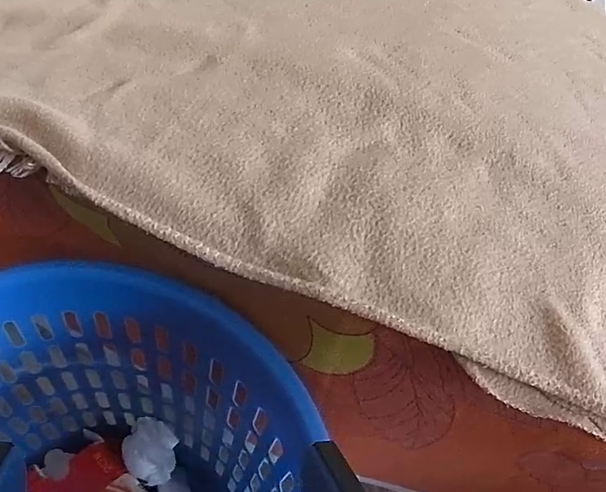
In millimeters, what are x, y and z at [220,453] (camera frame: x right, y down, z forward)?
(-50, 136, 312)

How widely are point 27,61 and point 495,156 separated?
9.97 inches

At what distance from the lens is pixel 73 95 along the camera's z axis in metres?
0.228

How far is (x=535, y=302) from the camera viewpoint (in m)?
0.193

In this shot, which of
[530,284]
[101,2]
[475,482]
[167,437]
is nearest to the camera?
[530,284]

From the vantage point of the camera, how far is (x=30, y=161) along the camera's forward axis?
0.639 feet

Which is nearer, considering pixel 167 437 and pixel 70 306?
pixel 70 306

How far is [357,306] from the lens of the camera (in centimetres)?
17.7

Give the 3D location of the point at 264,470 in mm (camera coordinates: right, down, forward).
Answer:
(-17, 117, 250)

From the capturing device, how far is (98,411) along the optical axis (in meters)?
0.332

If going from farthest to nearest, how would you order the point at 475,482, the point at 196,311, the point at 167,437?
1. the point at 167,437
2. the point at 475,482
3. the point at 196,311

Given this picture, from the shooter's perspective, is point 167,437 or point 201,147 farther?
point 167,437

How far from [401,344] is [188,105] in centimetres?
14.3

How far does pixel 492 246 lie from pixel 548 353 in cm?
4.9

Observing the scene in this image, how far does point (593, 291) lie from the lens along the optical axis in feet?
0.671

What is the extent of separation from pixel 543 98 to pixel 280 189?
0.206m

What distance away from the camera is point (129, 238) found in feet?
0.740

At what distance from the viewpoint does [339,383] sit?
0.223m

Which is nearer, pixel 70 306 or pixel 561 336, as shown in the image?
pixel 561 336

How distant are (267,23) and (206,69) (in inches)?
2.44

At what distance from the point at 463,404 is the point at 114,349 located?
0.624 ft

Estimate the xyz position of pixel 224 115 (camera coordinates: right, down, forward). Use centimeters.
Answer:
(-3.4, -6.1, 22.9)

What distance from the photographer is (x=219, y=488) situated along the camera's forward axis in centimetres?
34.4
